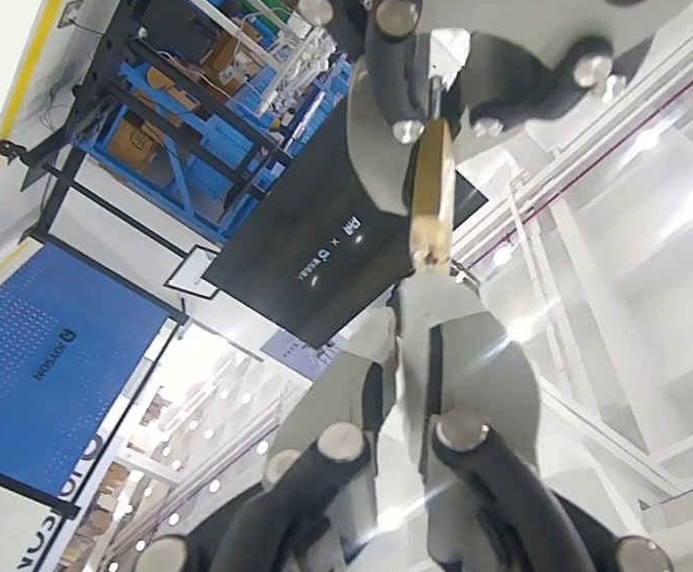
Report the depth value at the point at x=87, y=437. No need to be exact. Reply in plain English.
The distance from the camera to the point at x=87, y=437 comes out to 2.7 m.
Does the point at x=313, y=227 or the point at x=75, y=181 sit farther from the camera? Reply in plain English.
Of the point at x=313, y=227 and the point at x=75, y=181, the one farther from the camera is the point at x=75, y=181.
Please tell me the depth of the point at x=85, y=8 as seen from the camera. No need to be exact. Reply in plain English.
From the viewpoint of this photo, the point at x=85, y=8 is 2.1 m away.
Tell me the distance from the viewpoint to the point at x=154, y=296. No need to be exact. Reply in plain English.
Seen from the camera, the point at x=154, y=296 lies at a depth of 3.2 m.
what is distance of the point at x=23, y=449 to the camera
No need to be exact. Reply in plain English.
The point at x=23, y=449 sits 2.5 m from the camera.
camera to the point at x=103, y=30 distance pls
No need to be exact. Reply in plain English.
Along the camera's viewing axis, the point at x=103, y=30 is 2.4 m out.
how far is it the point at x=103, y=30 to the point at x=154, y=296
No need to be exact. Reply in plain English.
distance from the point at x=103, y=30 to the point at x=154, y=296 is roughly 1.5 m
